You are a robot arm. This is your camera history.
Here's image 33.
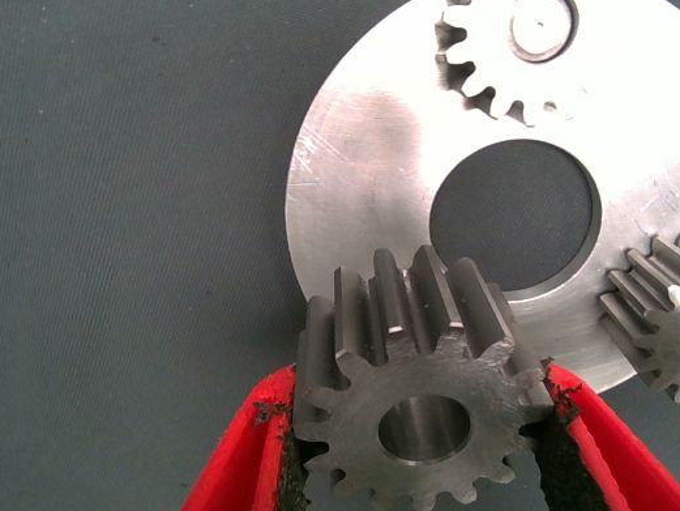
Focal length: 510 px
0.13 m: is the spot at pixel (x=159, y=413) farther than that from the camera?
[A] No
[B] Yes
B

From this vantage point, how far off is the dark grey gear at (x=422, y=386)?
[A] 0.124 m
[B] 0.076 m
B

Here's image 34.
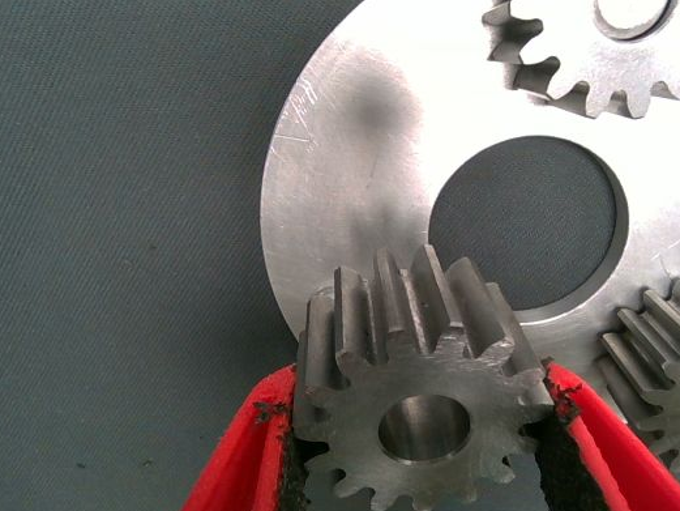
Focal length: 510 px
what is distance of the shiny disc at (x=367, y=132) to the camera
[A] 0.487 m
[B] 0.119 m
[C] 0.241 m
B

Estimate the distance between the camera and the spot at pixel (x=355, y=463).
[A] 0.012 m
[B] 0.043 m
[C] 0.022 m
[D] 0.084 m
D

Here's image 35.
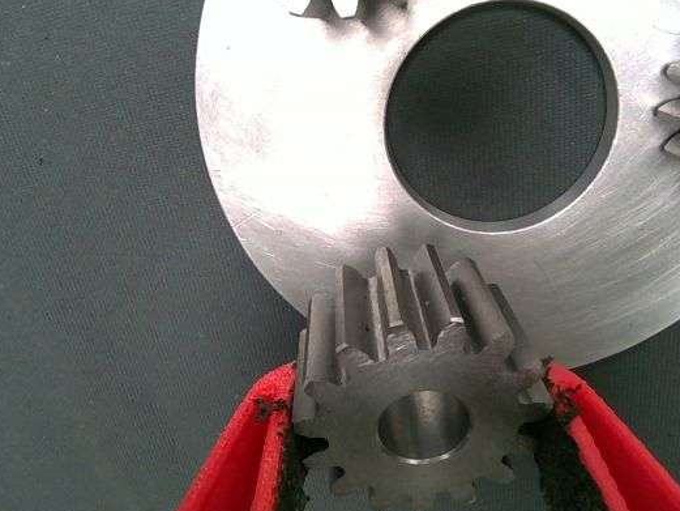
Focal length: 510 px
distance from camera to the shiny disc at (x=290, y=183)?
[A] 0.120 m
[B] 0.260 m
A

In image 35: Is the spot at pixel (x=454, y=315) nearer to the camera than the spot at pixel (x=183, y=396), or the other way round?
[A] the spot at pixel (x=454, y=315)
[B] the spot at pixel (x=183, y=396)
A

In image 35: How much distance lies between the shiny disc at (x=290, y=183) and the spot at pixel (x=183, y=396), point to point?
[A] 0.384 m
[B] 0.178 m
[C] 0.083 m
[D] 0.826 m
C

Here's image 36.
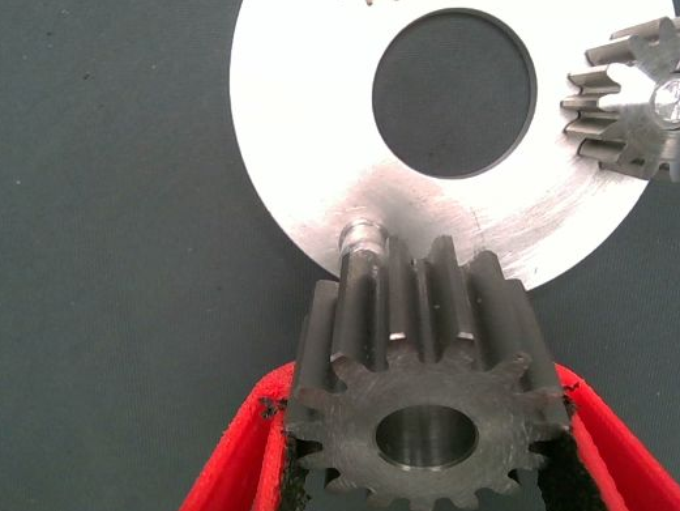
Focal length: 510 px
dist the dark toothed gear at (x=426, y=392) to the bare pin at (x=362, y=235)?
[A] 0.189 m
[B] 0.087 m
B

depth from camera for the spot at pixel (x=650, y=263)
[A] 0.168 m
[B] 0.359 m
A

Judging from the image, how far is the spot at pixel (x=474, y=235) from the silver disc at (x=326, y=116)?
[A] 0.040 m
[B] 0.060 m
B

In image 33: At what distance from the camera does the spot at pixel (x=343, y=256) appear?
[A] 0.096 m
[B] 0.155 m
B

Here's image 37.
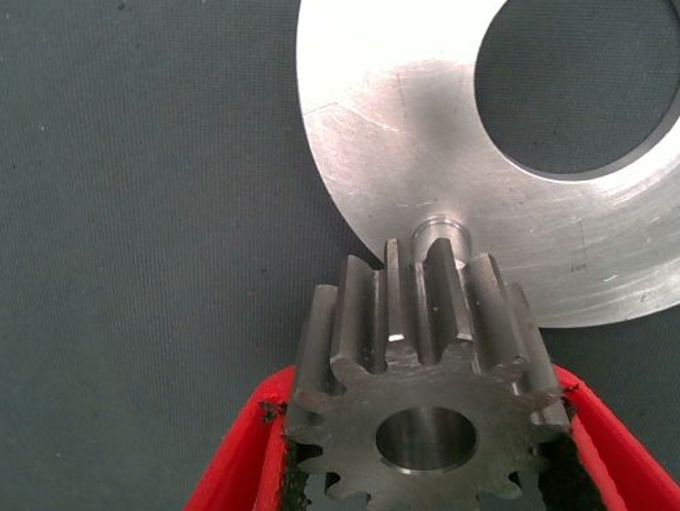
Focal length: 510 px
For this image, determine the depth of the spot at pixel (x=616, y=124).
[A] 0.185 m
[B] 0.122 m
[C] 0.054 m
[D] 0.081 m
B

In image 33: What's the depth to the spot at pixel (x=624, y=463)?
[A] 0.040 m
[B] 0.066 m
B

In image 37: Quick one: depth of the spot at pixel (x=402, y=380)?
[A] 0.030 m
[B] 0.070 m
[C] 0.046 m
B

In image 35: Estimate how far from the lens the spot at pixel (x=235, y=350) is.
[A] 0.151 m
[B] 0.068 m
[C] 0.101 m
A

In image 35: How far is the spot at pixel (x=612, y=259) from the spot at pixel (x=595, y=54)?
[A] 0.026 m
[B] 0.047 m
B

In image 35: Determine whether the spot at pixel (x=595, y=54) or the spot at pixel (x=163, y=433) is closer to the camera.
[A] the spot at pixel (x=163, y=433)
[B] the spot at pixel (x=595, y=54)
B

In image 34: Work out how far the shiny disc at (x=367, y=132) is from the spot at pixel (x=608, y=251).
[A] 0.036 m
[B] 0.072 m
B

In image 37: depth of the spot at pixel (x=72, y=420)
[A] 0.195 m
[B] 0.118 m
A

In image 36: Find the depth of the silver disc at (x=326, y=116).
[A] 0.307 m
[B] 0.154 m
B

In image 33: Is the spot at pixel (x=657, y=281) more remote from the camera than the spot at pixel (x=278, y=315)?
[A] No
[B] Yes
A

